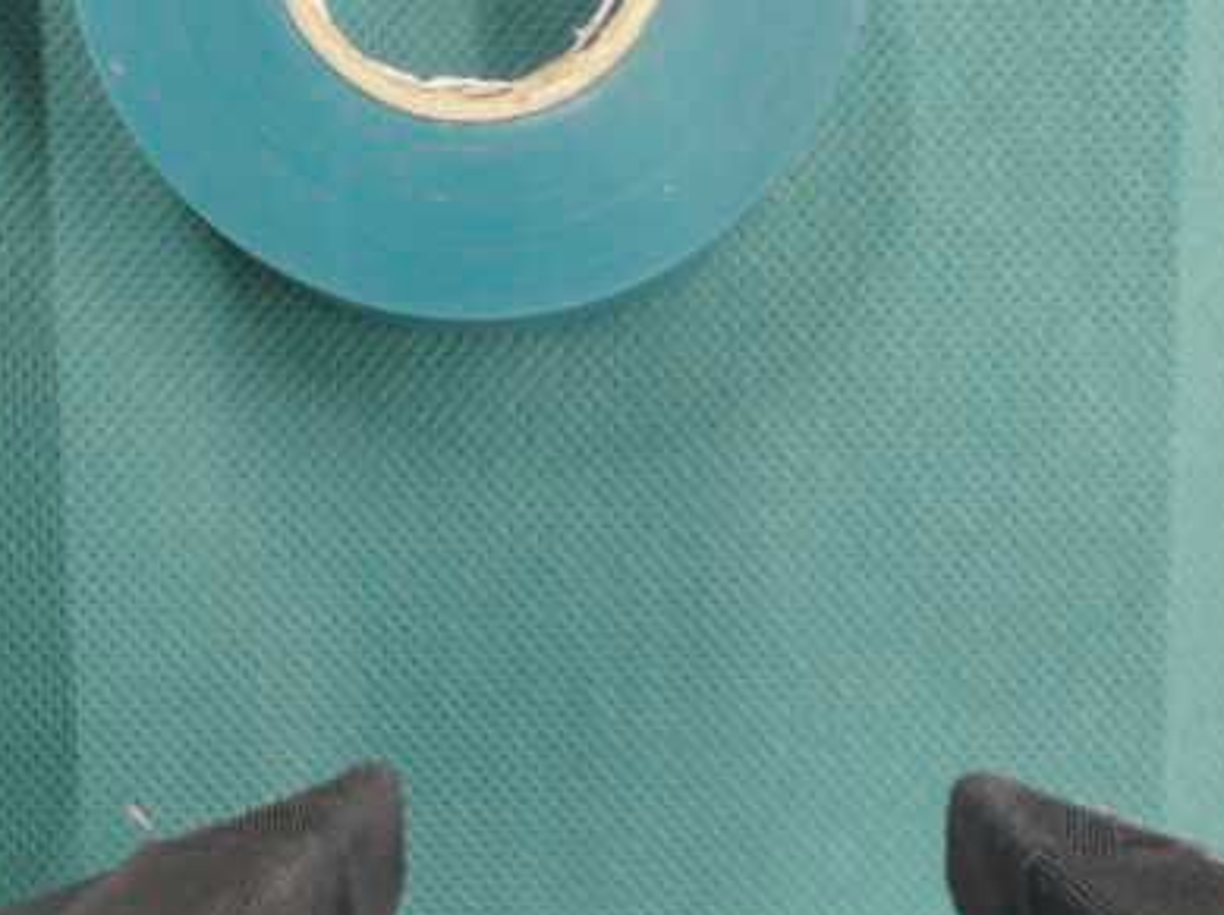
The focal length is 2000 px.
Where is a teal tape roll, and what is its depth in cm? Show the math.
Location: (527, 202)
Endpoints: (152, 160), (794, 160)
Span in the image = 794 - 152 = 642 px
Actual span ≈ 5.6 cm
Distance from the camera = focal length · actual span / span in the image = 2000 · 5.6 / 642 = 17.4 cm
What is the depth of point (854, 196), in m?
0.20
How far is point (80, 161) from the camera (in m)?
0.19
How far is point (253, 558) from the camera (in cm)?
19.6
